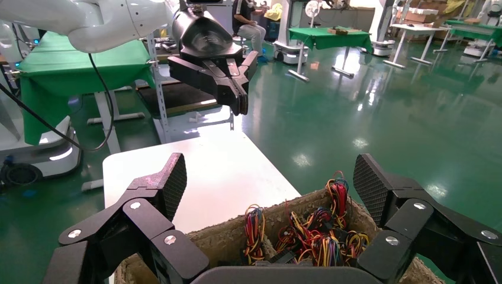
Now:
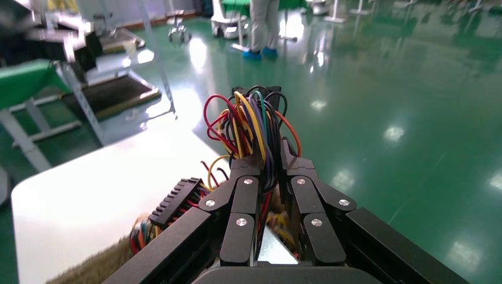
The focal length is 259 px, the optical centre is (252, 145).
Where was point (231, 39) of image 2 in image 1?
[290, 64]
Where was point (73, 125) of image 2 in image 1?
[138, 114]
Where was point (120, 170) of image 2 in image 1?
[191, 163]
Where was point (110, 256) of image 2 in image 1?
[223, 228]
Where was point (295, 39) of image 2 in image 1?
[351, 75]
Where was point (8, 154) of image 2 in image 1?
[83, 128]
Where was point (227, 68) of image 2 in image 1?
[281, 91]
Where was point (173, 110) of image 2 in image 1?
[231, 121]
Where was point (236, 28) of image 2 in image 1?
[297, 55]
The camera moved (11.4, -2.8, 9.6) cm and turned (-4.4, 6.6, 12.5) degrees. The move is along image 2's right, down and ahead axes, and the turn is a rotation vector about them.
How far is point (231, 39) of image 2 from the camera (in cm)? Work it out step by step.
In image 1: (290, 64)
Lens distortion: small
Without the rotation = (290, 64) rotated by (4.4, -6.6, -12.5) degrees = (240, 39)
Disparity in x = 240 - 231 = 9 px, too small to triangulate
Depth: about 400.2 cm
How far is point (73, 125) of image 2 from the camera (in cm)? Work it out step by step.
In image 1: (138, 114)
Lens distortion: small
Without the rotation = (138, 114) rotated by (4.4, -6.6, -12.5) degrees = (93, 122)
Disparity in x = 93 - 73 = 20 px
Pixels from centre = 93 - 252 = -159 px
Depth = (focal length * move right - pixels from centre * move ahead) / disparity = (259 * 11.4 - (-159) * 9.6) / 20 = (2952.6 - (-1526.4)) / 20 = 4479 / 20 = 223.9 cm
